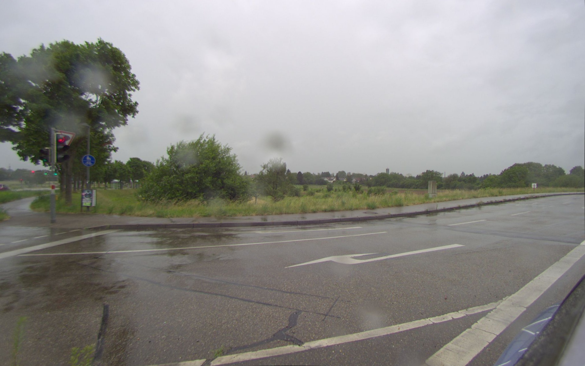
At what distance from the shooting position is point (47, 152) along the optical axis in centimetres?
1205

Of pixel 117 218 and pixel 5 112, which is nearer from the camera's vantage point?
pixel 117 218

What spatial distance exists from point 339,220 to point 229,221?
455 centimetres

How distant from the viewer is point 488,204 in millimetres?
20779

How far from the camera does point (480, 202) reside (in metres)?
20.0

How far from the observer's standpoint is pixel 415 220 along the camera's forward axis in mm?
12669

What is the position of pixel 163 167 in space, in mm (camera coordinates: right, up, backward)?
(-8935, 827, -21675)

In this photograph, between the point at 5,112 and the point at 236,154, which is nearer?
the point at 5,112

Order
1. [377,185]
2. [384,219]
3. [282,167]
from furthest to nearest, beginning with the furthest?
[377,185]
[282,167]
[384,219]

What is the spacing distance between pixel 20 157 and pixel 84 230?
60.5ft

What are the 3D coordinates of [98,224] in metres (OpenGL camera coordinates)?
(-7.06, -1.63, -11.25)

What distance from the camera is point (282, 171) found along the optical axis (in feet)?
170

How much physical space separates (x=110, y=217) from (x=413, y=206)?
51.5ft

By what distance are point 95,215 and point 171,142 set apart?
11115 millimetres

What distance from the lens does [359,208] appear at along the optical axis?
16.0 metres

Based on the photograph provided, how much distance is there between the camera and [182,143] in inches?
983

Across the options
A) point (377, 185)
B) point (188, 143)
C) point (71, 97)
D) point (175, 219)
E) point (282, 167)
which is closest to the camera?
point (175, 219)

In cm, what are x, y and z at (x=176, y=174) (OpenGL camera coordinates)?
(-829, 32, -2240)

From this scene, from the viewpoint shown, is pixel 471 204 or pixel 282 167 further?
pixel 282 167

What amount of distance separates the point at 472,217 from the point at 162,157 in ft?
73.2

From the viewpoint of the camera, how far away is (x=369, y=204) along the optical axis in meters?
16.5

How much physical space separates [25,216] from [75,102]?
578 centimetres

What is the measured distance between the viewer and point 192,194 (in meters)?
24.1
